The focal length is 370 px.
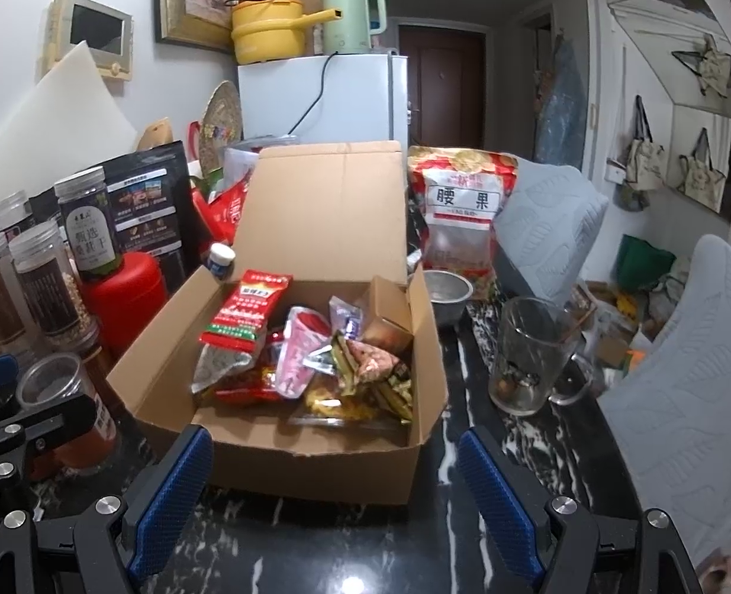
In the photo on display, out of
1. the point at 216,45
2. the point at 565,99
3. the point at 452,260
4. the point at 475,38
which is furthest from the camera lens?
the point at 475,38

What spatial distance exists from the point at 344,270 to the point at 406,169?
0.689 feet

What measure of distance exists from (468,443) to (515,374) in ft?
0.84

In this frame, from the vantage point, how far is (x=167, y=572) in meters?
0.20

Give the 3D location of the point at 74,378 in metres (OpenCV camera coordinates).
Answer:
(-0.265, 0.069, 0.250)

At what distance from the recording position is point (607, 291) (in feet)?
6.32

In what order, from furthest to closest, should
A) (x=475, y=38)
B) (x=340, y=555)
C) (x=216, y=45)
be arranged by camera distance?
(x=475, y=38) > (x=216, y=45) > (x=340, y=555)

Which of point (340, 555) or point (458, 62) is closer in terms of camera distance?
point (340, 555)

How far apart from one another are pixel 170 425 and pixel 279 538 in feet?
0.51

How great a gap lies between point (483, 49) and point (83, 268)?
4.00m

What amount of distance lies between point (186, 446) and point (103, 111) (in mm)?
662

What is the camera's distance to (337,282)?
440 millimetres

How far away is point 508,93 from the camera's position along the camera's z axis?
2.88 m

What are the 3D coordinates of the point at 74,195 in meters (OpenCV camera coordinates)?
(-0.282, -0.109, 0.266)

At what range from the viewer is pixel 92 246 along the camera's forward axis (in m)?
0.29

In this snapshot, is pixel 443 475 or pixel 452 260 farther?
pixel 452 260

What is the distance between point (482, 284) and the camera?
0.57m

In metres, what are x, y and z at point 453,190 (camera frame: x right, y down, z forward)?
(0.134, -0.162, 0.524)

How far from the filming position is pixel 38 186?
34.4 centimetres

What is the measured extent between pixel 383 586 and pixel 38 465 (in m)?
0.37

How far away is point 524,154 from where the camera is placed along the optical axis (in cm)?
288.0

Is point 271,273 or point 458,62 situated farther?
point 458,62

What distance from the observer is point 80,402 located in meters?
0.12
